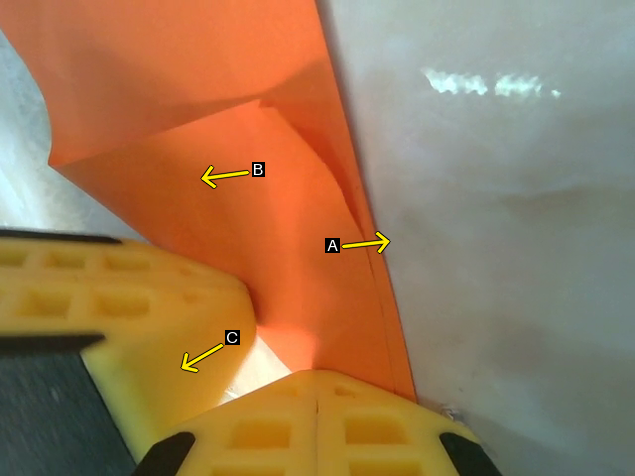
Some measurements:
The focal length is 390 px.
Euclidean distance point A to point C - 5cm
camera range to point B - 9cm
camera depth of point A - 7cm
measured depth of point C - 8cm
